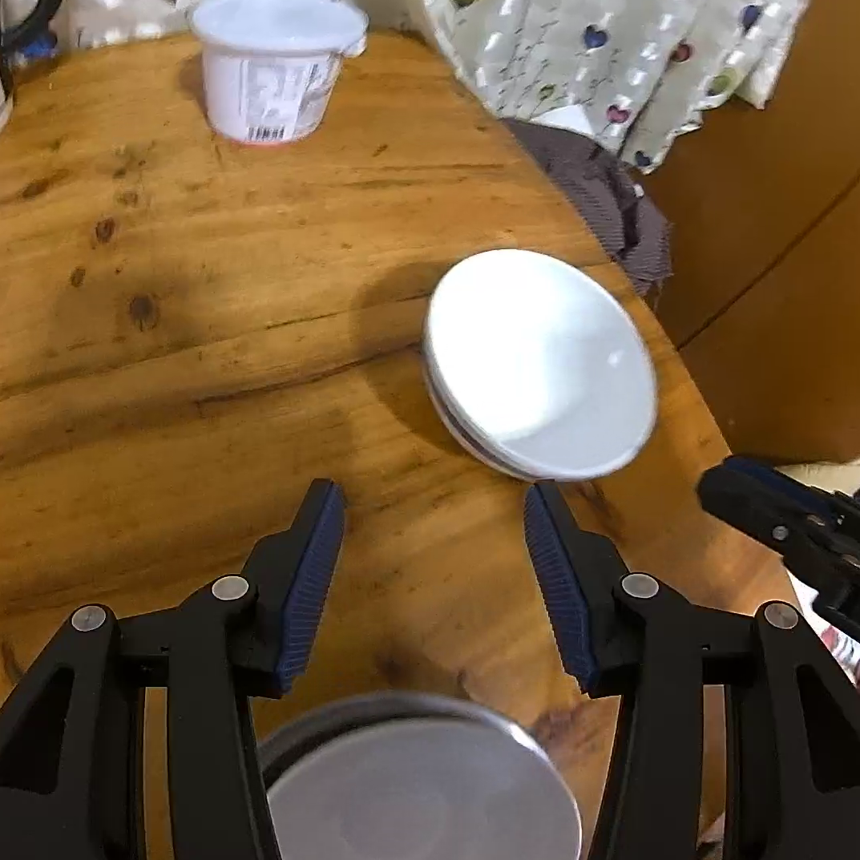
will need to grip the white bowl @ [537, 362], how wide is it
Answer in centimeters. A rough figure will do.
Approximately 11 centimeters.
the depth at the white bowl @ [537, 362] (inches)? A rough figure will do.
Approximately 10 inches.
